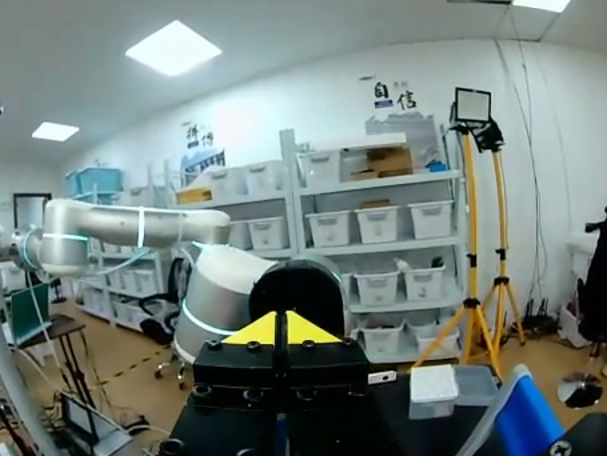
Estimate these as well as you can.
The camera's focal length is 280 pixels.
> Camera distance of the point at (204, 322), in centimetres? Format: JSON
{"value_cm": 33.1}
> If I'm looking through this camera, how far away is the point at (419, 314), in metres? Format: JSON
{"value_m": 2.005}
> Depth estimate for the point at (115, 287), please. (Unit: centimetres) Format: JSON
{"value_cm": 273.1}
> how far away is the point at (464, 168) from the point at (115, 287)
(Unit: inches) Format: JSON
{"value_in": 141.8}
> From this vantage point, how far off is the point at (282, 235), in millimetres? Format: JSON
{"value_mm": 2015}
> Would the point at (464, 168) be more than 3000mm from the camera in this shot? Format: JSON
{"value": false}
